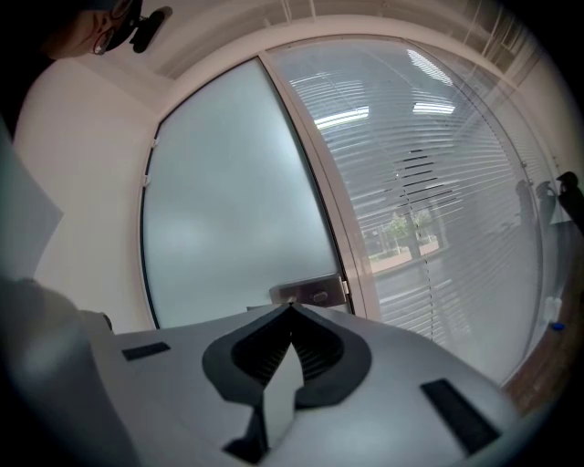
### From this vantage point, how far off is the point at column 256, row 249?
36.5 centimetres

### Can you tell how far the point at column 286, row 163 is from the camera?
36.2 centimetres

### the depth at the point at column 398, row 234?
27.6 centimetres

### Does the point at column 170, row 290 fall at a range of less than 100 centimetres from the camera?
yep

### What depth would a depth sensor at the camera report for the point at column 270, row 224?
36.1 centimetres

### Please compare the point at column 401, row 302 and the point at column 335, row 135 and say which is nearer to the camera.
the point at column 401, row 302

